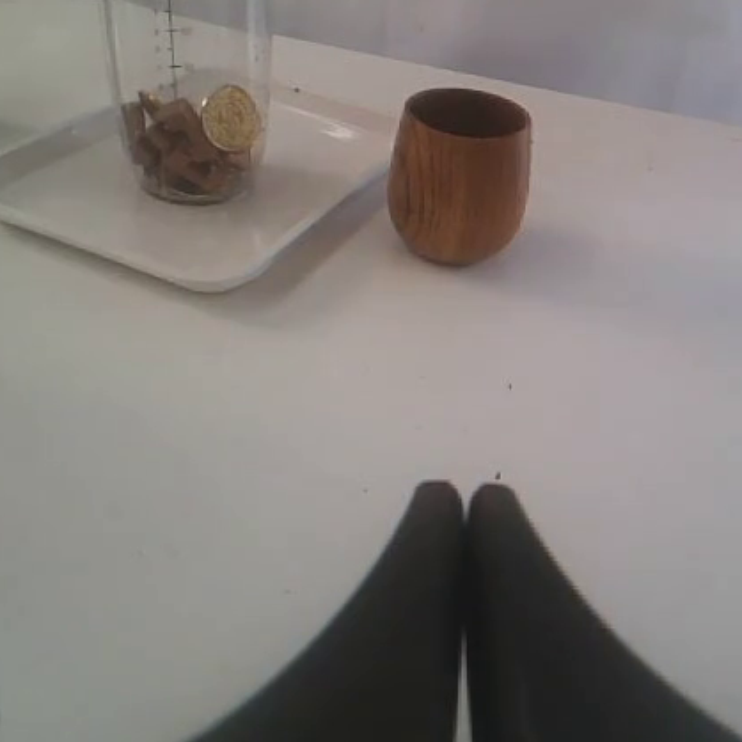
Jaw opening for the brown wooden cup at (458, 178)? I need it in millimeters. 71 millimeters
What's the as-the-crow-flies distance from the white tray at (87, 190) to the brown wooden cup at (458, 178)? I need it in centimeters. 22.0 centimeters
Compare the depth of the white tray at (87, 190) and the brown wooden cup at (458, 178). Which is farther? the white tray
